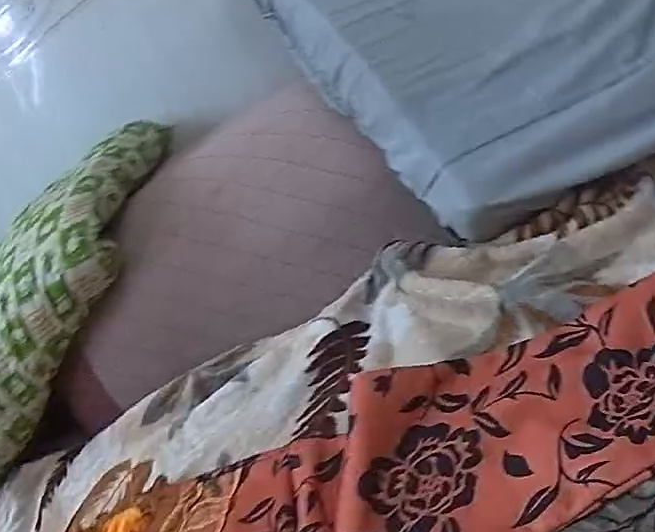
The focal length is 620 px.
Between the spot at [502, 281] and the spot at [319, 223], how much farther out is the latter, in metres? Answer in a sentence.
The range offset of the spot at [319, 223] beyond the spot at [502, 281] is 0.17 meters.
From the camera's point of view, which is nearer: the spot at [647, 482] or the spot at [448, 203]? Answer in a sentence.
Of the spot at [647, 482] and the spot at [448, 203], the one in front from the camera's view is the spot at [647, 482].
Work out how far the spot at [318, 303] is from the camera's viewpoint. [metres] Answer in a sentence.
As far as I can tell, the spot at [318, 303] is 0.64 meters from the camera.
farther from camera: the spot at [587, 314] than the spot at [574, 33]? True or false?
False
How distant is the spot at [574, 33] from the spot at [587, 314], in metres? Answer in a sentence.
Between the spot at [587, 314] and the spot at [574, 33], the distance is 0.27 meters.
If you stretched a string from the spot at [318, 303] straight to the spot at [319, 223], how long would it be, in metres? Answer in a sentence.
A straight line from the spot at [318, 303] to the spot at [319, 223] would be 0.08 meters long.
